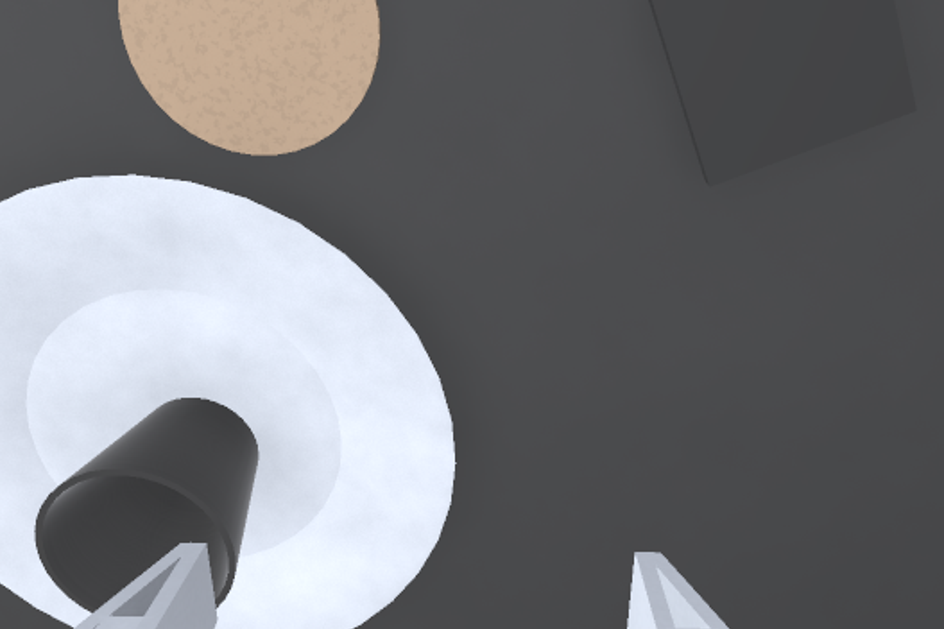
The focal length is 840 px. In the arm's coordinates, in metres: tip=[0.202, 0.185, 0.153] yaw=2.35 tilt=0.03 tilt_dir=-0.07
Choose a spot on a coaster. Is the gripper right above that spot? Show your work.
Coaster: pixel (249, 17)
Where the gripper would land: (484, 167)
Error right in the picture: about -0.092 m
Error up in the picture: about 0.058 m
Picture right, in the arm's axes = (cos(yaw), sin(yaw)) = (cos(2.35), sin(2.35)) = (-0.703, 0.711)
Picture up, in the arm's axes = (-sin(yaw), cos(yaw)) = (-0.711, -0.703)
Move = error right * picture right + error up * picture up = -0.092 * (-0.703, 0.711) + 0.058 * (-0.711, -0.703) = (0.023, -0.106) m
New position = tip + move = (0.202, 0.185) + (0.023, -0.106) = (0.225, 0.079) m
Length of the move = sqrt(0.023^2 + (-0.106)^2) = 0.108 m
Lined up (within 0.02 m)? 0.108 >= 0.02, so no
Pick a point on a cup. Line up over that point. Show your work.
Cup: pixel (149, 516)
Where the gripper would land: (484, 167)
Error right in the picture: about -0.155 m
Error up in the picture: about -0.165 m
Picture right, in the arm's axes = (cos(yaw), sin(yaw)) = (cos(2.35), sin(2.35)) = (-0.703, 0.711)
Picture up, in the arm's axes = (-sin(yaw), cos(yaw)) = (-0.711, -0.703)
Move = error right * picture right + error up * picture up = -0.155 * (-0.703, 0.711) + (-0.165) * (-0.711, -0.703) = (0.226, 0.006) m
New position = tip + move = (0.202, 0.185) + (0.226, 0.006) = (0.428, 0.191) m
Length of the move = sqrt(0.226^2 + 0.006^2) = 0.226 m
Lined up to begin with (within 0.02 m)? 0.226 >= 0.02, so no
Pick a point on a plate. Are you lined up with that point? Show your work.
Plate: pixel (147, 330)
Where the gripper would land: (484, 167)
Error right in the picture: about -0.153 m
Error up in the picture: about -0.079 m
Picture right, in the arm's axes = (cos(yaw), sin(yaw)) = (cos(2.35), sin(2.35)) = (-0.703, 0.711)
Picture up, in the arm's axes = (-sin(yaw), cos(yaw)) = (-0.711, -0.703)
Move = error right * picture right + error up * picture up = -0.153 * (-0.703, 0.711) + (-0.079) * (-0.711, -0.703) = (0.164, -0.053) m
New position = tip + move = (0.202, 0.185) + (0.164, -0.053) = (0.366, 0.132) m
Length of the move = sqrt(0.164^2 + (-0.053)^2) = 0.172 m
Lined up (within 0.02 m)? 0.172 >= 0.02, so no
